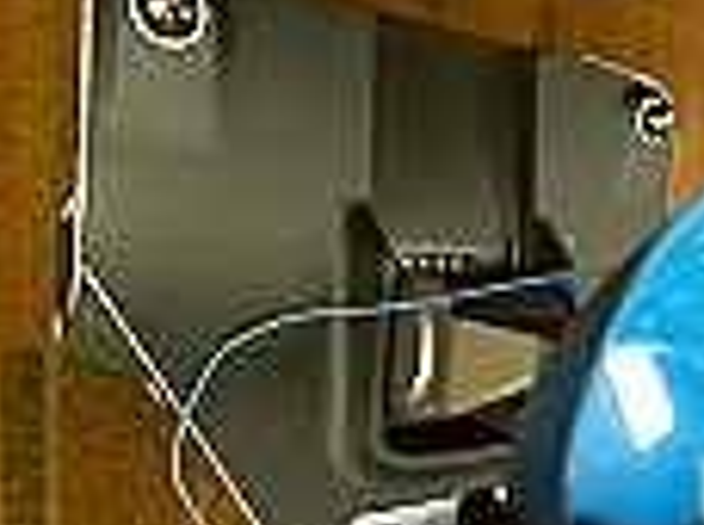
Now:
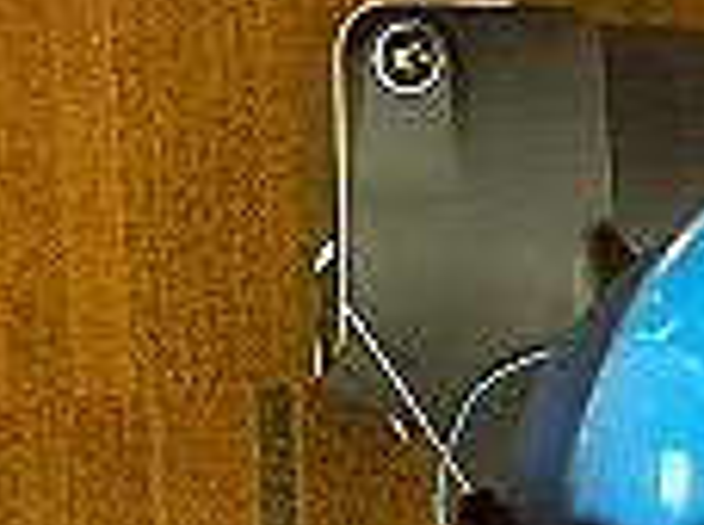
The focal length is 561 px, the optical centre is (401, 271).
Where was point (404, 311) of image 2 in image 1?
[148, 272]
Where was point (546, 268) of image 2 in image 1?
[301, 239]
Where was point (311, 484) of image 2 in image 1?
[65, 453]
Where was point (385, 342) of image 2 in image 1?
[120, 300]
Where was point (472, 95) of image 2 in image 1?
[238, 59]
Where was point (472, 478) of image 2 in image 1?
[213, 438]
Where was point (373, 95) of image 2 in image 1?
[127, 43]
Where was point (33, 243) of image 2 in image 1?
out of view
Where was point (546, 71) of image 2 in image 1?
[316, 47]
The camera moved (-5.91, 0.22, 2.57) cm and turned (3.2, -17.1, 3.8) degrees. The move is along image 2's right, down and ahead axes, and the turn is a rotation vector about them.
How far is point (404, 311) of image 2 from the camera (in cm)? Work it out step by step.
Match in image 1: (148, 272)
Lens distortion: small
Without the rotation = (148, 272) rotated by (-3.2, 17.1, -3.8) degrees = (332, 312)
Parallax in x = 332 - 404 = -72 px
Pixels from centre = 332 - 401 = -69 px
Depth = (focal length * move right - pixels from centre * move ahead) / parallax = (561 * (-5.91) - (-69) * 2.57) / (-72) = (-3315.51 - (-177.33)) / (-72) = -3138.18 / (-72) = 43.6 cm
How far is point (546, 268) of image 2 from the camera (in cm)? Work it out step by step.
Match in image 1: (301, 239)
Lens distortion: small
Without the rotation = (301, 239) rotated by (-3.2, 17.1, -3.8) degrees = (469, 272)
Parallax in x = 469 - 546 = -77 px
Pixels from centre = 469 - 401 = 68 px
Depth = (focal length * move right - pixels from centre * move ahead) / parallax = (561 * (-5.91) - 68 * 2.57) / (-77) = (-3315.51 - 174.76) / (-77) = -3490.27 / (-77) = 45.3 cm
